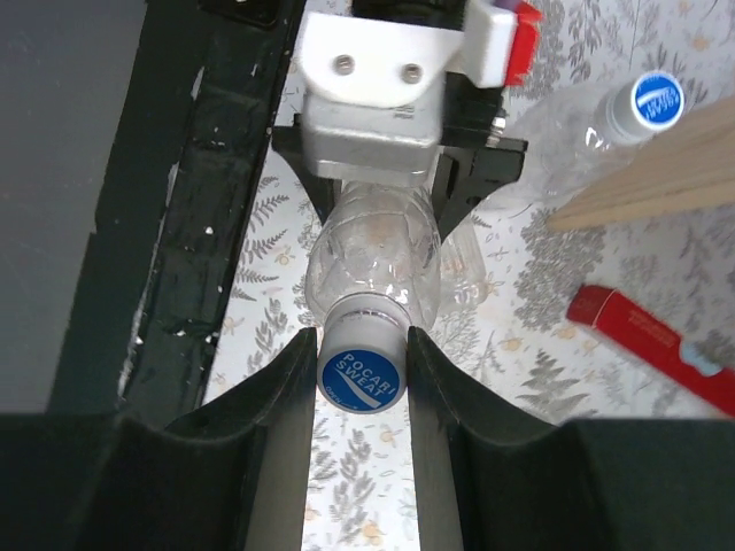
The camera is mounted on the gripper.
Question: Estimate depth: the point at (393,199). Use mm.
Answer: 189 millimeters

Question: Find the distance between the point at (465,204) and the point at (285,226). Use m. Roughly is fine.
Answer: 0.21 meters

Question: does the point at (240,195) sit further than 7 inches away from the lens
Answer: Yes

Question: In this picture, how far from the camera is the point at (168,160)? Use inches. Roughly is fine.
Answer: 15 inches

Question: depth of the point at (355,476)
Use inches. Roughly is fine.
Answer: 16 inches

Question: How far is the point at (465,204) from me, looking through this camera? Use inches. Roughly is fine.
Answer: 9 inches

